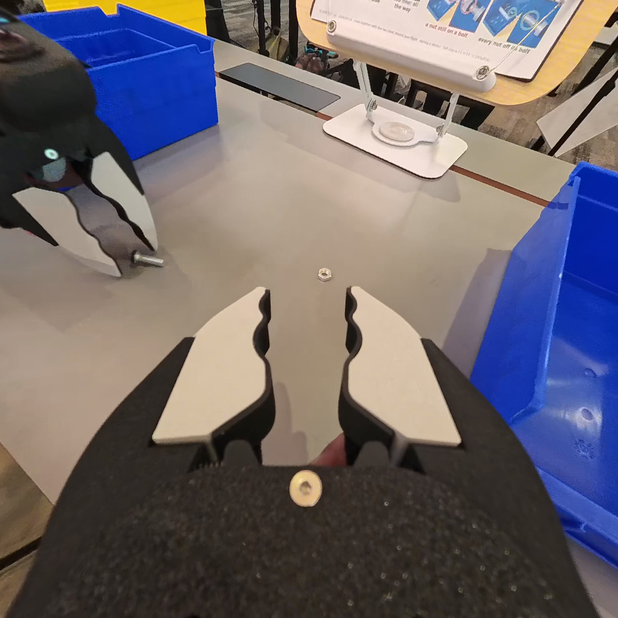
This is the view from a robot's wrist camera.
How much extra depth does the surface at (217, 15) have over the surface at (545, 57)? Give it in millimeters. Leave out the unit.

788

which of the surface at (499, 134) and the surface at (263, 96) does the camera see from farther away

surface at (499, 134)

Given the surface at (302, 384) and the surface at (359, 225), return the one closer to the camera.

surface at (302, 384)

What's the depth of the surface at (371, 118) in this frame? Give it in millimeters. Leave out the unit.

477

